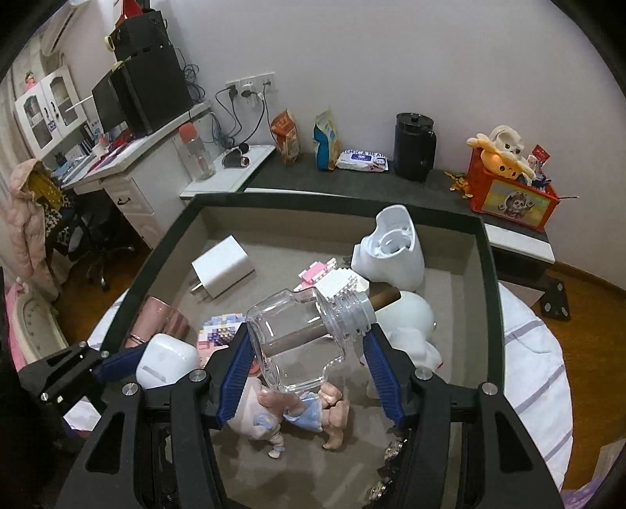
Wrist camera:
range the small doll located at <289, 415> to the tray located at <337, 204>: 16.2 centimetres
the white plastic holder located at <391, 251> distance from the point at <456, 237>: 6.8 centimetres
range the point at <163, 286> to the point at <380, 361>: 20.7 centimetres
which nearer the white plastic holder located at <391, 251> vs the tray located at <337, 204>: The white plastic holder
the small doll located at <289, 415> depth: 11.8 centimetres
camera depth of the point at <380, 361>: 9.1 centimetres
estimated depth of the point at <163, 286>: 20.5 centimetres
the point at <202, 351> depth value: 16.1 centimetres
